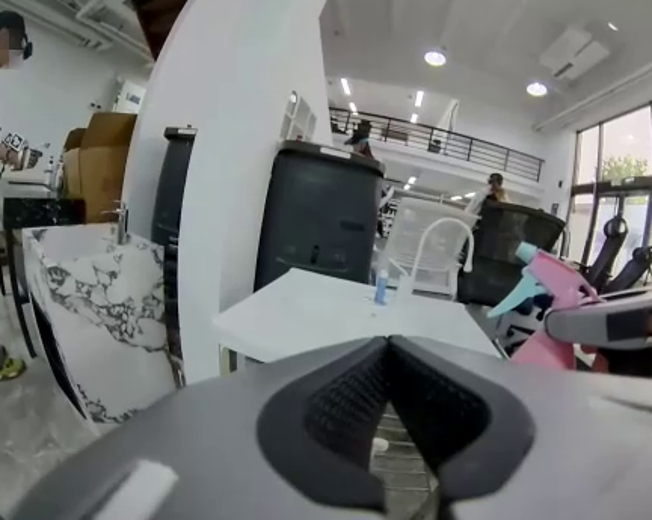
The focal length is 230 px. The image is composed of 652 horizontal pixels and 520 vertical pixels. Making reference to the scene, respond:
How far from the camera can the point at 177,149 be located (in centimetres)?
112.7

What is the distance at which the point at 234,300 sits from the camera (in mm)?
934

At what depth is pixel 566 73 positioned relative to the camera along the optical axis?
6.841 feet

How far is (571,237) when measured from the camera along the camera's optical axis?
146.27 inches

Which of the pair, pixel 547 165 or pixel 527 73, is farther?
pixel 547 165

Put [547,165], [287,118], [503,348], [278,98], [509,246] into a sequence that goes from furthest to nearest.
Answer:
[547,165], [287,118], [503,348], [509,246], [278,98]

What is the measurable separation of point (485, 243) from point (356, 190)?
76.0cm

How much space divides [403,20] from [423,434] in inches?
248.66

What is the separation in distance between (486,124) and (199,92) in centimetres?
673.4

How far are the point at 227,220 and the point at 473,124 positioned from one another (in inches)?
267.56

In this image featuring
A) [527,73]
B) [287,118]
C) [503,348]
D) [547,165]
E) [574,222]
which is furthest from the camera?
[547,165]

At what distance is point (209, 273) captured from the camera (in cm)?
82.3

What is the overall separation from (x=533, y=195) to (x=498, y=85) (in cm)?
338.8

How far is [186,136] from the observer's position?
105.1 centimetres

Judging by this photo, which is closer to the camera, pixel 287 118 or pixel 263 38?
pixel 263 38

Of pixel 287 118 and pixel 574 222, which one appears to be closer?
pixel 287 118

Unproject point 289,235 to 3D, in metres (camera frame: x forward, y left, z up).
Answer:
(1.031, 0.167, 0.106)

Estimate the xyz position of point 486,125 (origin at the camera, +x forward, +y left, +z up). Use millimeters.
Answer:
(4559, -4311, 3703)

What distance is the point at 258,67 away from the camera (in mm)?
644

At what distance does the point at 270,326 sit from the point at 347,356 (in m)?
0.49

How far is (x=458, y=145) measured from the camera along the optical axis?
5.04 meters

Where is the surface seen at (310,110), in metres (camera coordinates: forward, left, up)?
(2.529, 0.273, 1.849)

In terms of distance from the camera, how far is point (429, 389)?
0.08 metres
